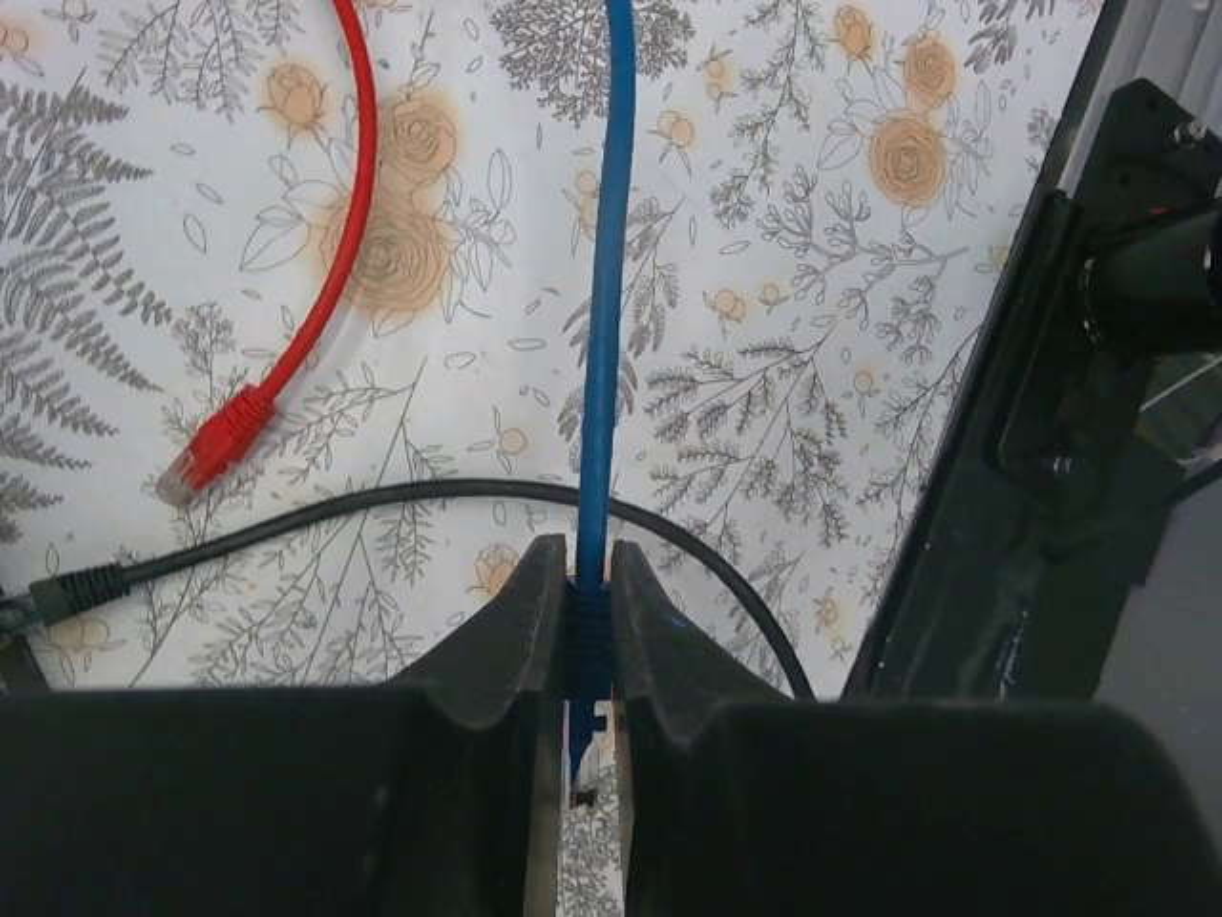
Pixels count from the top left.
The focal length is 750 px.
Operator: What's the depth to the red plug near (231, 430)?
[A] 23.2 centimetres
[B] 6.3 centimetres
[C] 12.1 centimetres
[D] 3.3 centimetres
Robot: A
Operator: Do you know how wide the red plug near (231, 430) is in centimeters?
Robot: 1.4 centimetres.
Operator: In the real world, how long is the red plug near (231, 430)?
[A] 9.1 centimetres
[B] 4.5 centimetres
[C] 36.3 centimetres
[D] 18.1 centimetres
Robot: B
